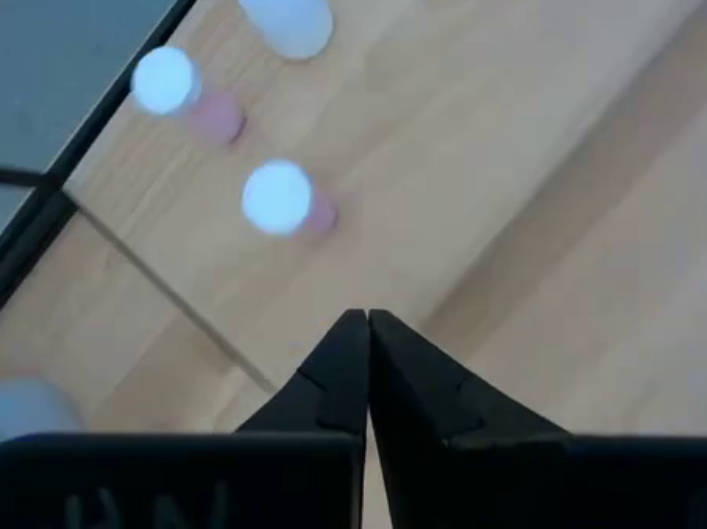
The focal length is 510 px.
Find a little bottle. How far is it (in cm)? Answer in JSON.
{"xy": [287, 208], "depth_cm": 18.9}
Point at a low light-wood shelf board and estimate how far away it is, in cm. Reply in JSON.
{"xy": [478, 61], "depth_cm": 23.4}
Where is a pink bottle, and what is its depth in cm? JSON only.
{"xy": [174, 92], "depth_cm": 20.2}
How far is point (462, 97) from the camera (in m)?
0.235
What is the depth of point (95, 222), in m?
0.279
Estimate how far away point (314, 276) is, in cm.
24.9
